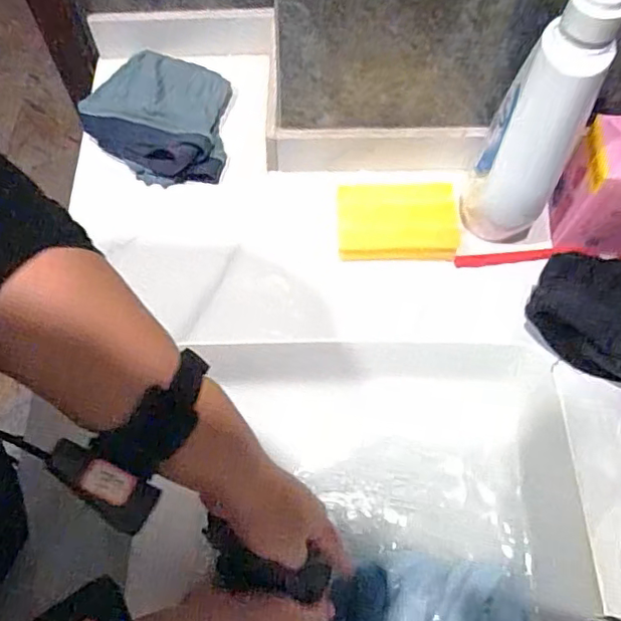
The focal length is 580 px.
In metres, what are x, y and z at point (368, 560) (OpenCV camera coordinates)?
(0.049, 0.217, 0.494)

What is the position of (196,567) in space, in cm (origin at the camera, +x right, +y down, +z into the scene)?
(-9.3, 20.8, 44.9)

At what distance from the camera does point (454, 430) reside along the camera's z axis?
53.5 centimetres

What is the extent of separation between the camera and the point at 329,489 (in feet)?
1.736

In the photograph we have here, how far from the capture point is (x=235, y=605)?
0.395 m

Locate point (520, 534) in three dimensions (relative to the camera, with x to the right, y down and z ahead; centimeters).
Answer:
(17.7, 19.1, 49.6)

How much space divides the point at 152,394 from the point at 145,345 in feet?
0.097

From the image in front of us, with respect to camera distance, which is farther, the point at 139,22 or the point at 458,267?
the point at 139,22

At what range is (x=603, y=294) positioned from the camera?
19.01 inches

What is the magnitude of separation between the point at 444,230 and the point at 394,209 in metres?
0.049

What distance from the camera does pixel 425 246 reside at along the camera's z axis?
52.7 centimetres

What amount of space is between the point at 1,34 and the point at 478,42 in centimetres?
49.8

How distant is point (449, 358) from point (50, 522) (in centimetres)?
36.0

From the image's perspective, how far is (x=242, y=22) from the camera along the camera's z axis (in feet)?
2.012

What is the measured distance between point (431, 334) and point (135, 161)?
0.326 m

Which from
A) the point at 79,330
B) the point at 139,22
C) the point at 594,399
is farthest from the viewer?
the point at 139,22

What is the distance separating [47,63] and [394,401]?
0.532 metres

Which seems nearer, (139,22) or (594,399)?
(594,399)

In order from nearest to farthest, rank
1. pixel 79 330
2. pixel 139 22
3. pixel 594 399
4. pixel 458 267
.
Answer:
pixel 79 330 < pixel 594 399 < pixel 458 267 < pixel 139 22

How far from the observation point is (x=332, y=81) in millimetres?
501

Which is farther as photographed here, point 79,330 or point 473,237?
point 473,237

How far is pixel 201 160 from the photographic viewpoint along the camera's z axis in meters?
0.560

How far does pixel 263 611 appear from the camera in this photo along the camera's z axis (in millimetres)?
396
